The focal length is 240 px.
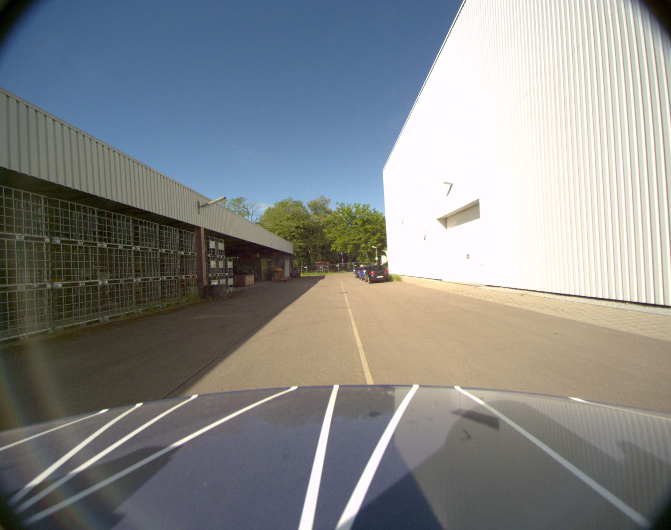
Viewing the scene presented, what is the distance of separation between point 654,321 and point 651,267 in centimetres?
122

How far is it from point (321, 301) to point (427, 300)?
491 centimetres

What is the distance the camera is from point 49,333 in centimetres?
587

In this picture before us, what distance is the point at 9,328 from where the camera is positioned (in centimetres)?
515

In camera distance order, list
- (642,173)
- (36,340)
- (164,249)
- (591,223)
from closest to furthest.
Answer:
(642,173) < (36,340) < (591,223) < (164,249)

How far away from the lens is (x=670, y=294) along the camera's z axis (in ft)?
16.6

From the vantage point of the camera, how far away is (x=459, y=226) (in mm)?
14722

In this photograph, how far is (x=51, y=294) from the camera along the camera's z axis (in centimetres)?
588

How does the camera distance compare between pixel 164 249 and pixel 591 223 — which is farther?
pixel 164 249

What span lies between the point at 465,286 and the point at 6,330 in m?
17.4

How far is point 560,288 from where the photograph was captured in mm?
7566

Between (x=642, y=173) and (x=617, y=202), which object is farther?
(x=617, y=202)

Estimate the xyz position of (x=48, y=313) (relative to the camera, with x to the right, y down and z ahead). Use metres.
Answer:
(-7.15, 1.13, 5.85)

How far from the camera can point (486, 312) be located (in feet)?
23.2

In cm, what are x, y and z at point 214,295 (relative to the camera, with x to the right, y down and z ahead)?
(-633, 143, 1225)

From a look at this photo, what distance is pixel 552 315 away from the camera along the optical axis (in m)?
6.14

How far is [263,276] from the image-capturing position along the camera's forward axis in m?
28.5

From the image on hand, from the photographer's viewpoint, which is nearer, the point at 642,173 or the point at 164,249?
the point at 642,173

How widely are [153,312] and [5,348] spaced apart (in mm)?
3727

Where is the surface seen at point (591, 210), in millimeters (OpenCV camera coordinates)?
(7035, -1579, 6516)

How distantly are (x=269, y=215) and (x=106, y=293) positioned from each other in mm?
48544

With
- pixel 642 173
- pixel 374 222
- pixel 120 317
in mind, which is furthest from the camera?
pixel 374 222

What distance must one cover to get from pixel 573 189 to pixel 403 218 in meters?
17.7
